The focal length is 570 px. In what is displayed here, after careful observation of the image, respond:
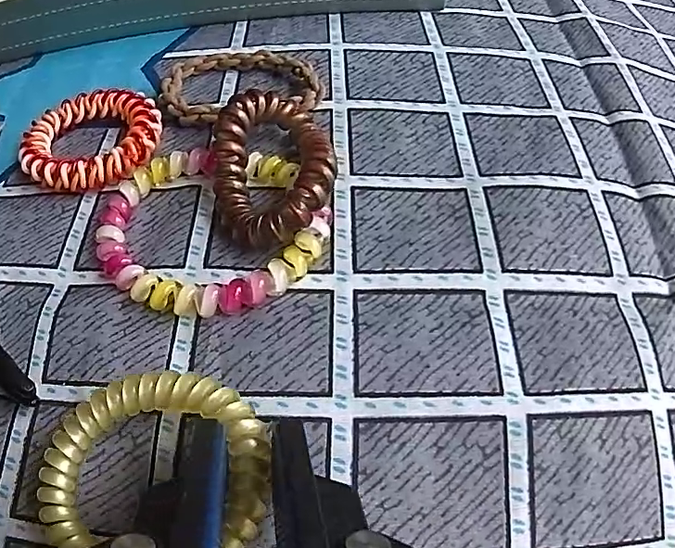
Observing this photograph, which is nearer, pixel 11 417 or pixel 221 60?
pixel 11 417

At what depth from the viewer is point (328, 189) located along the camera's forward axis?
0.161m

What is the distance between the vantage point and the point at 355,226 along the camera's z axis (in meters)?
0.173

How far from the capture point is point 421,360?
5.68 inches

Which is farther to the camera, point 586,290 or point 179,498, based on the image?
point 586,290

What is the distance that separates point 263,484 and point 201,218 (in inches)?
3.49

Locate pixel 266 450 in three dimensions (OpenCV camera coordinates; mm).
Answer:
(-15, 40, 125)

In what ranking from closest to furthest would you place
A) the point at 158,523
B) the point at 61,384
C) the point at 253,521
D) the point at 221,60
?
the point at 158,523
the point at 253,521
the point at 61,384
the point at 221,60

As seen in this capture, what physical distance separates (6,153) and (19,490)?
0.141m

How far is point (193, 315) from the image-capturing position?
0.155 m

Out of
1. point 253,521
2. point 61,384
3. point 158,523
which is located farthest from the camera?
point 61,384

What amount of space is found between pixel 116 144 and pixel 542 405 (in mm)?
169

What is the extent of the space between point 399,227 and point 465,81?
0.084 meters

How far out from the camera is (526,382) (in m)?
0.141

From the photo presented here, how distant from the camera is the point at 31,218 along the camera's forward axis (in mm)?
176

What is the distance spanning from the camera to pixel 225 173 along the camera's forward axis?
0.559 ft

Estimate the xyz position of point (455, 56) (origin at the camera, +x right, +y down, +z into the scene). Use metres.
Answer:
(0.052, -0.091, 0.225)

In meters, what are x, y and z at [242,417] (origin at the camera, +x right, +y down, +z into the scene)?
(-0.022, 0.033, 0.129)

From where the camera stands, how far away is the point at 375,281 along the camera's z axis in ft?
0.528

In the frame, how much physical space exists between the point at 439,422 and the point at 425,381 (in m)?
0.011

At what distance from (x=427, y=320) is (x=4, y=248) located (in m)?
0.137

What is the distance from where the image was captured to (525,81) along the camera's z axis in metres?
0.218

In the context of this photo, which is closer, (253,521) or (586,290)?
(253,521)
